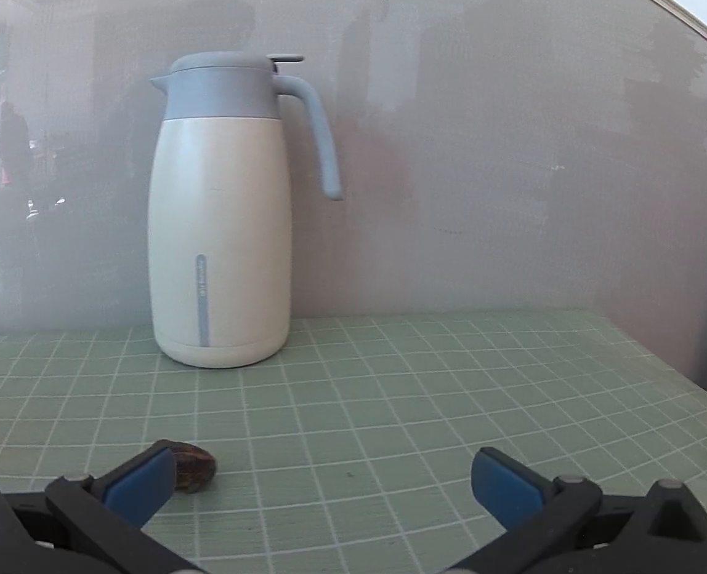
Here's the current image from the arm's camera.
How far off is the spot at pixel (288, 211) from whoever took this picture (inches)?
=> 15.3 inches.
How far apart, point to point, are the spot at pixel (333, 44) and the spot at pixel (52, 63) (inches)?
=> 11.9 inches.
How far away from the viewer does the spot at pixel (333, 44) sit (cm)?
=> 44.4 centimeters.
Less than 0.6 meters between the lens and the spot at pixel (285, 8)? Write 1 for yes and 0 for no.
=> 1
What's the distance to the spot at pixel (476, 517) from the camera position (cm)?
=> 23.6 centimeters.
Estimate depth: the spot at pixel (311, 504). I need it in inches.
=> 9.4 inches.
